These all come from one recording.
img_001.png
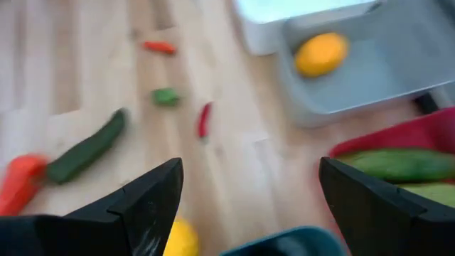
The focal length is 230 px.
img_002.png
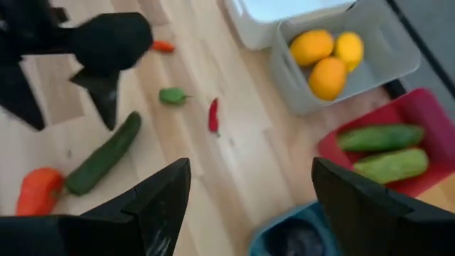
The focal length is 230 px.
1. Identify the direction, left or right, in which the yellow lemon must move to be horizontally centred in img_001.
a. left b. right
a
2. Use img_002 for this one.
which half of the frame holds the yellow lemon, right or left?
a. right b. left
a
